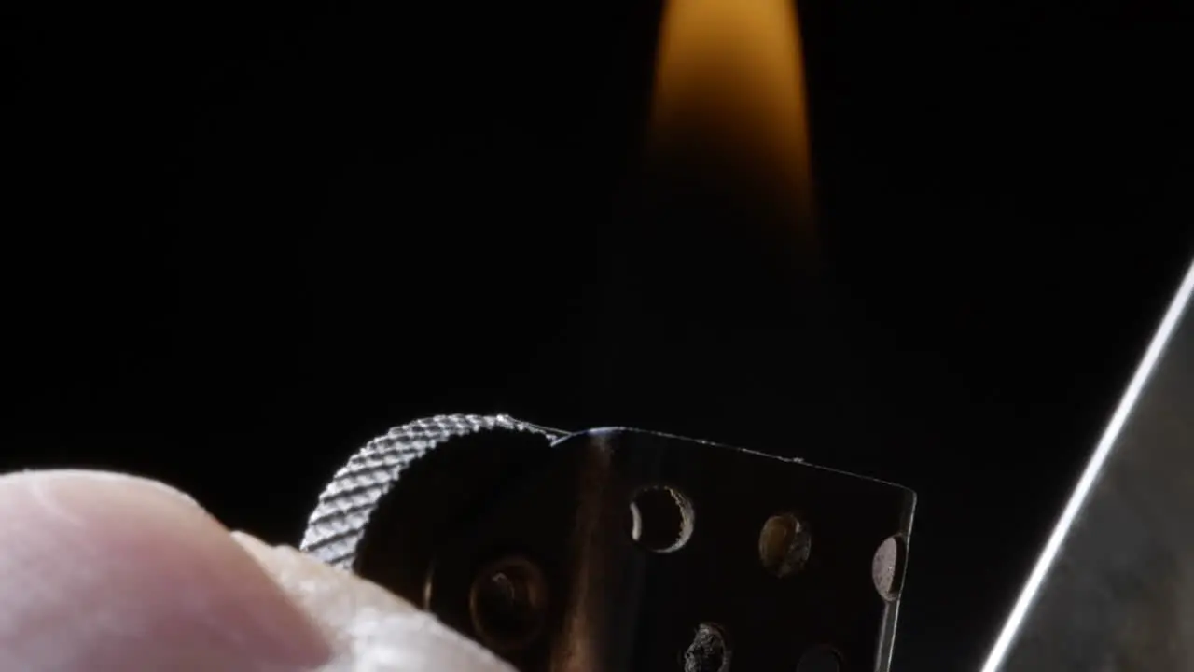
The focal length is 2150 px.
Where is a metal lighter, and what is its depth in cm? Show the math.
Location: (621, 549)
Opposite edges: (315, 511), (898, 582)
Apparent size = √((898 − 315)² + (582 − 511)²) = 587 px
Physical size ≈ 2.9 cm
Depth = focal length × physical size / apparent size = 2150 × 2.9 / 587 = 10.6 cm
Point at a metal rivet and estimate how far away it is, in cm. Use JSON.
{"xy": [508, 603], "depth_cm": 10.4}
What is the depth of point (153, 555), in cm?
8.4
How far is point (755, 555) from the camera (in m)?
0.108
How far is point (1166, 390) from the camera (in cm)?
13.1
